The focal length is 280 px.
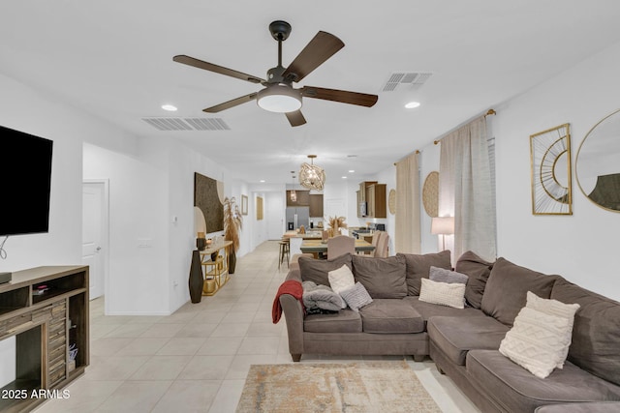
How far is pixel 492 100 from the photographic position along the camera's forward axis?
304 cm

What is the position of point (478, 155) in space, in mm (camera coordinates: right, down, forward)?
(2040, -623, 3451)

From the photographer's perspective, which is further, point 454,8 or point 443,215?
point 443,215

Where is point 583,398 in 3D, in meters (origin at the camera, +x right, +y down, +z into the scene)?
(1.54, 1.09, 1.60)

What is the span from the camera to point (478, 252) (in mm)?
3500

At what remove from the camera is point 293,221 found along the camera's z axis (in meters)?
12.7

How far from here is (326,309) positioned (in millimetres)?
2936

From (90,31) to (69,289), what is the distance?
2.24 meters

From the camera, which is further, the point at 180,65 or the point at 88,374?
the point at 88,374

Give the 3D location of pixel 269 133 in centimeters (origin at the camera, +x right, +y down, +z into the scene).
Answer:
(-59, -107, 420)

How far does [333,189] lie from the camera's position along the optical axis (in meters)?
10.5

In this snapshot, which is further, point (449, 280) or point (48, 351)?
point (449, 280)

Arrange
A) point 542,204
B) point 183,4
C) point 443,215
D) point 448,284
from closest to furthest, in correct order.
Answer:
point 183,4 → point 542,204 → point 448,284 → point 443,215

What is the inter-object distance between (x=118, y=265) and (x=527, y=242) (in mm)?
5325

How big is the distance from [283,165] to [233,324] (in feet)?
13.4

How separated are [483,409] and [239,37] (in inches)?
122

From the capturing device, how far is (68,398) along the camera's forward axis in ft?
7.83

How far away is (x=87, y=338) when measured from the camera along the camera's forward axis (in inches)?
109

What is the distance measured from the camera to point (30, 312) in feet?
7.27

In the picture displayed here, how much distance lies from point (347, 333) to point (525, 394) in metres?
1.49

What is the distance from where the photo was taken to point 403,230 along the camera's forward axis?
242 inches

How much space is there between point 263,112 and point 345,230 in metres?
7.61

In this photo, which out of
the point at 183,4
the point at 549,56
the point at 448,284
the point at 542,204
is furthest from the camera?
the point at 448,284
